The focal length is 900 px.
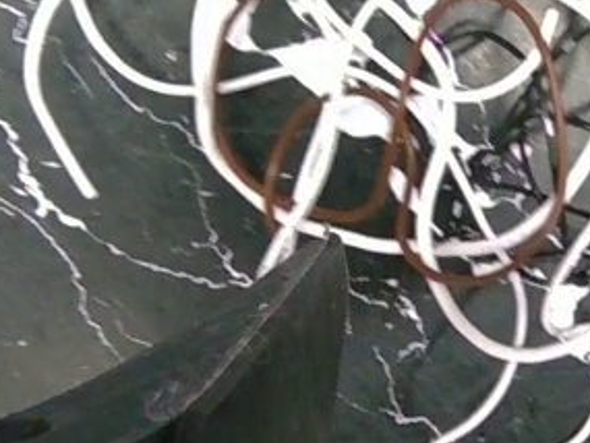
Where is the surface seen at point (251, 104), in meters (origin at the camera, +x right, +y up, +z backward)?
(-0.008, 0.024, -0.189)

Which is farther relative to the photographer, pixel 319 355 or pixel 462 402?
pixel 462 402

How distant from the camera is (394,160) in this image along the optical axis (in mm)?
192

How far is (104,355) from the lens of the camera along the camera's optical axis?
209 mm

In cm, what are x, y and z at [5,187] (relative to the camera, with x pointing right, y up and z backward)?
(-5.7, 0.7, -19.6)

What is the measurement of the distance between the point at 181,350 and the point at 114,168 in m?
0.096

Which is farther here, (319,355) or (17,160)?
(17,160)

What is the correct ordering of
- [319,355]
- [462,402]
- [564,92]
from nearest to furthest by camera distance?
[319,355]
[564,92]
[462,402]

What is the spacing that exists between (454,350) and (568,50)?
0.074 meters

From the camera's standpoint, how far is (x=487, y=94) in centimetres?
18.8

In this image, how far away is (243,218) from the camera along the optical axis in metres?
0.198

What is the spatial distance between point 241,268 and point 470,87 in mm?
63

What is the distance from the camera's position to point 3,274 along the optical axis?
7.97 inches

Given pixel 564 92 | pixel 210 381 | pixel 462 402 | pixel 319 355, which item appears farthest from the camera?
pixel 462 402

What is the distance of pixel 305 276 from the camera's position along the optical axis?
12.9cm

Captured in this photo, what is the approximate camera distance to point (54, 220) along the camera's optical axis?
19.8cm

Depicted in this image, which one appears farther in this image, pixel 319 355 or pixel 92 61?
pixel 92 61

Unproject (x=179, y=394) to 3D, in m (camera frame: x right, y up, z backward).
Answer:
(-0.010, -0.016, -0.090)

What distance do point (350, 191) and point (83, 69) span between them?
0.192ft

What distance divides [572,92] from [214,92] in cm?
7.5

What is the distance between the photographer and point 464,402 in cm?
21.3

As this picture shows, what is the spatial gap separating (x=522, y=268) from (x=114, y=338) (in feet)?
0.297

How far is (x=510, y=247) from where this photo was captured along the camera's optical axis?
19.7 centimetres
